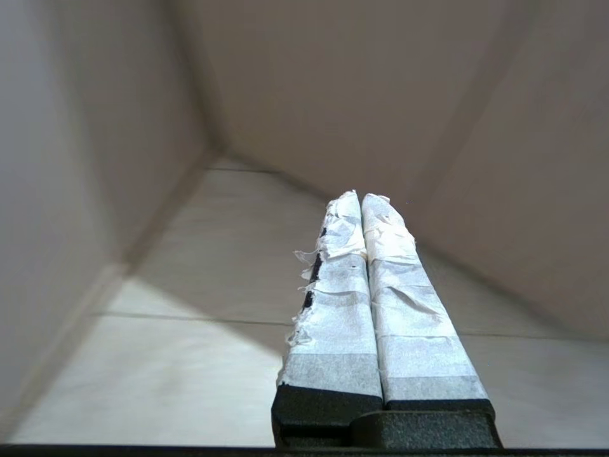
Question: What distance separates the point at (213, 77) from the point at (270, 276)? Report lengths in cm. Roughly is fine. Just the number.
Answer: 38

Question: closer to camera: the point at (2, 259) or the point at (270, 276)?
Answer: point at (2, 259)

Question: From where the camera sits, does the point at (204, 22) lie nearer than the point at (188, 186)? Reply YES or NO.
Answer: YES

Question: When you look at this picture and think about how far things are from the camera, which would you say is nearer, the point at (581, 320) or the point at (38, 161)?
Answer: point at (38, 161)

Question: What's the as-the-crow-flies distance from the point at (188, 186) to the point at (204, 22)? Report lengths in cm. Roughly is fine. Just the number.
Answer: 38

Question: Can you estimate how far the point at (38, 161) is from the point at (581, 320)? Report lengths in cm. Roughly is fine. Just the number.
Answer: 93

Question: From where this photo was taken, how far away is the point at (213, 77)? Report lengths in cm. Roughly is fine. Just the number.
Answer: 69

